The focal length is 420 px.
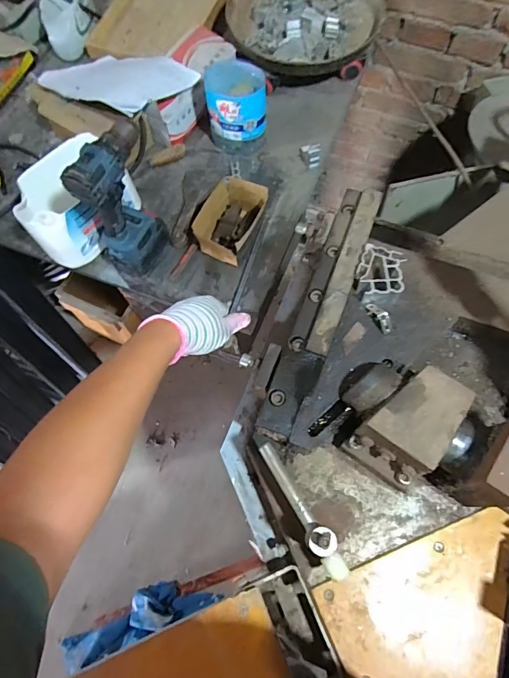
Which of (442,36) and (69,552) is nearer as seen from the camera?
(69,552)

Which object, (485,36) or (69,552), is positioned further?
(485,36)

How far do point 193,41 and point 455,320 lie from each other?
31.87 inches

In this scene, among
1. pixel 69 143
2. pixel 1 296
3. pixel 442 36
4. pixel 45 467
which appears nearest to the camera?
pixel 45 467

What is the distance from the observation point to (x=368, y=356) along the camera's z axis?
0.543 m

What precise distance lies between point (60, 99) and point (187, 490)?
112.9 cm

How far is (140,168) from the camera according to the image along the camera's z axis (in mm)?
895

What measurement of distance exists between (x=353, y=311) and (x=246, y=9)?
2.618 ft

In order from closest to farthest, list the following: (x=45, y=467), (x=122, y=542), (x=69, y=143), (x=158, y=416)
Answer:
(x=45, y=467)
(x=69, y=143)
(x=122, y=542)
(x=158, y=416)

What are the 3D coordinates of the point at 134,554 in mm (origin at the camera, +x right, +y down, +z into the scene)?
(-376, 674, 1310)

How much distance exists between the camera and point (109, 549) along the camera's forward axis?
132.2 cm

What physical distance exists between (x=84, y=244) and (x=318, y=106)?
1.991ft

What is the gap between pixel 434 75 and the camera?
43.94 inches

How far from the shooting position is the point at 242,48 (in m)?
0.893

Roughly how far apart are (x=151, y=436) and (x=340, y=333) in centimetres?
107.1

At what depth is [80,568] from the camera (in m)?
1.294

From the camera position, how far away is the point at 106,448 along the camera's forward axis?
364 mm

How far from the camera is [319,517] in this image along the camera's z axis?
521 millimetres

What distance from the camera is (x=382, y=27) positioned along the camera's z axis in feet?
3.453

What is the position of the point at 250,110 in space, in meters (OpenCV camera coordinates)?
(-0.008, -0.437, 0.802)

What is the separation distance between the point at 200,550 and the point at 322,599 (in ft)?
3.189

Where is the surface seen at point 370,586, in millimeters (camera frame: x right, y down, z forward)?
(136, 289, 489)

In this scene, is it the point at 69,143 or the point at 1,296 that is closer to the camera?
the point at 69,143
